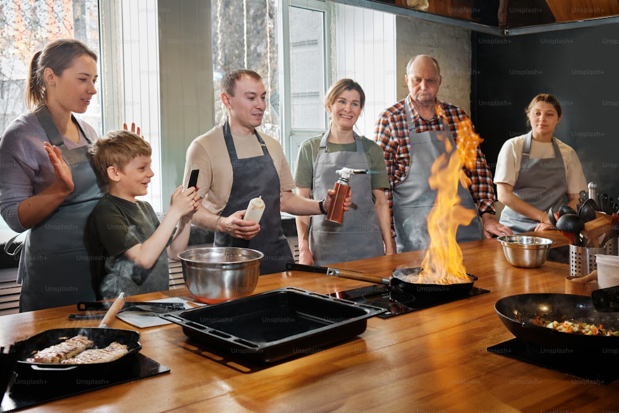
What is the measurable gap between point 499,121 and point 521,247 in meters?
3.57

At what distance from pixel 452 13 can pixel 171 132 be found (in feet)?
7.28

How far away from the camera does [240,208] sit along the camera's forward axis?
9.55 feet

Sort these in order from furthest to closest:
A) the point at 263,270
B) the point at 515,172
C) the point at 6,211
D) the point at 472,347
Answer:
the point at 515,172 > the point at 263,270 > the point at 6,211 > the point at 472,347

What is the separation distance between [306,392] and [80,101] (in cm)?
187

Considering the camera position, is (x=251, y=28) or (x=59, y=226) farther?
(x=251, y=28)

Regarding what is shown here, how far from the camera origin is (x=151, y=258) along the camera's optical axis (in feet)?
7.11

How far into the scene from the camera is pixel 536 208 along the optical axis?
4.13 meters

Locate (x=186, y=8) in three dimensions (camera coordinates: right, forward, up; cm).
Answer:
(-84, 375, 135)

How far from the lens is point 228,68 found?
172 inches

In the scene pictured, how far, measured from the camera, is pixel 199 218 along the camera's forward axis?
2727mm

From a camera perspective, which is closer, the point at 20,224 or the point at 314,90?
the point at 20,224

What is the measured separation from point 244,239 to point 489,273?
1.14 m

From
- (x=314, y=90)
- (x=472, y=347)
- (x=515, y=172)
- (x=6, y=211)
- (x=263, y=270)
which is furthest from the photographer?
(x=314, y=90)

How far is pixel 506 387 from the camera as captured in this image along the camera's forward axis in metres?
1.16

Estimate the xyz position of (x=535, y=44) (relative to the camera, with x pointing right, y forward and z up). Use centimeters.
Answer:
(215, 524, 154)

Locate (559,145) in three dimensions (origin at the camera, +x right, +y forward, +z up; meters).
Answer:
(1.90, 4.19, 0.46)

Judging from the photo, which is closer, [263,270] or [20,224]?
[20,224]

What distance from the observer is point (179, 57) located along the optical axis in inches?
148

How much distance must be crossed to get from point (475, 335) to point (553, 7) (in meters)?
1.50

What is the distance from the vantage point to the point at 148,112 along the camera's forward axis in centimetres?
373

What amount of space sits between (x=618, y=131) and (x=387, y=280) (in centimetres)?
376

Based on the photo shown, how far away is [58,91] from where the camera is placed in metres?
2.42
